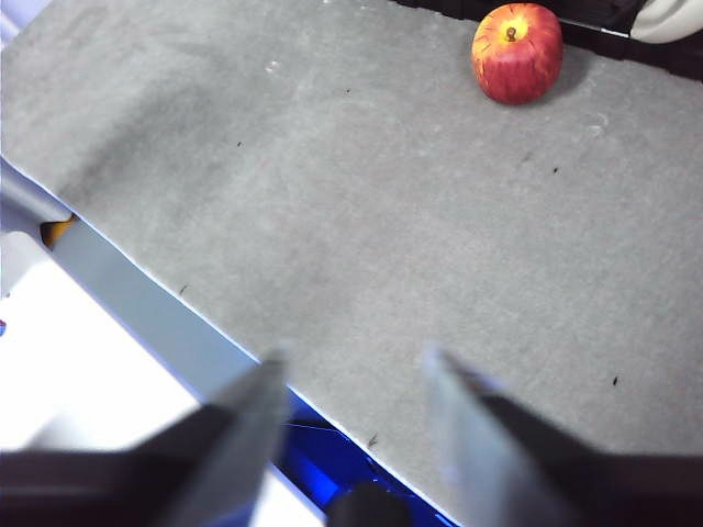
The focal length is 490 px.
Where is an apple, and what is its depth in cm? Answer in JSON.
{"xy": [516, 48], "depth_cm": 37.0}
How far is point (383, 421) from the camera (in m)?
0.342
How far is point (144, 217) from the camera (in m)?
0.489
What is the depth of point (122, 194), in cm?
51.2
